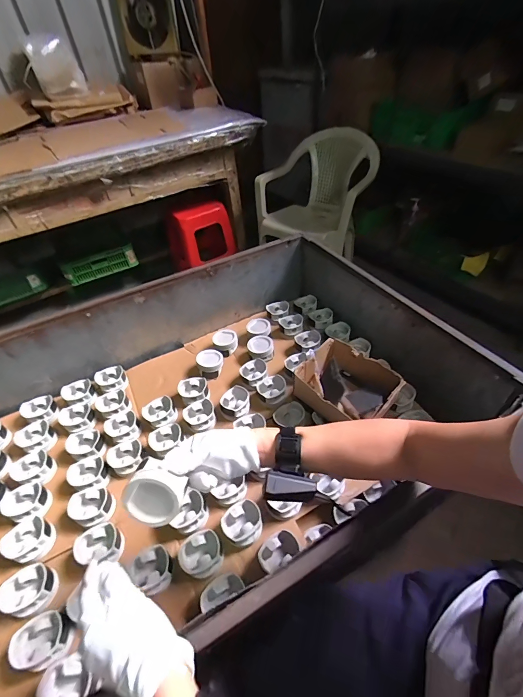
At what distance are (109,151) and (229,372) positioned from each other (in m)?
1.053

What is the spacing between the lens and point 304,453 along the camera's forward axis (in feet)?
1.497

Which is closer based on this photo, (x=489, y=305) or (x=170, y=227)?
(x=489, y=305)

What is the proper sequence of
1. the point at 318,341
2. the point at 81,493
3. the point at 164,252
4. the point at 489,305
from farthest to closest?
the point at 164,252, the point at 489,305, the point at 318,341, the point at 81,493

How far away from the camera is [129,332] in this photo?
0.930 m

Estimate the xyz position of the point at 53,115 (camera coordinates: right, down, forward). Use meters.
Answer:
(-1.013, -1.138, 1.596)

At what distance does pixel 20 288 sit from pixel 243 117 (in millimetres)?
1526

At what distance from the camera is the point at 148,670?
30.1 cm

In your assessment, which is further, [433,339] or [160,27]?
[160,27]

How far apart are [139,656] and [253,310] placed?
2.989ft

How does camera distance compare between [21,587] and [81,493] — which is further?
[81,493]

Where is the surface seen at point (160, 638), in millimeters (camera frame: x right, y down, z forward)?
(-100, 288, 324)

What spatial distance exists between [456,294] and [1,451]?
1932mm

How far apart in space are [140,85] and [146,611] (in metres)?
2.286

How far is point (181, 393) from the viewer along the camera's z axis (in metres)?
0.875

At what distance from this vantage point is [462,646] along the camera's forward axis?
0.353 metres

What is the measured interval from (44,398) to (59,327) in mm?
201

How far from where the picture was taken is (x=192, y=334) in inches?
42.34

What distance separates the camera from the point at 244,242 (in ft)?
6.373

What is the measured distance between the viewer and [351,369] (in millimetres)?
812

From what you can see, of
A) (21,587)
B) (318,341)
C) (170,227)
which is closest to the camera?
(21,587)

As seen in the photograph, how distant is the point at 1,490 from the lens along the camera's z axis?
2.345 feet

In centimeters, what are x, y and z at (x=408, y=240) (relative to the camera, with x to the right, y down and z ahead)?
(76.8, -56.6, 171.2)
